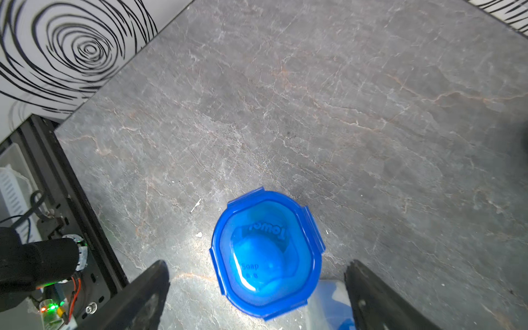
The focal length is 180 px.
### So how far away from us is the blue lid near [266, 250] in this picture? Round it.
Looks like 14 centimeters.

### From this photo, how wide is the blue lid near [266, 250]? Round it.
9 centimeters wide.

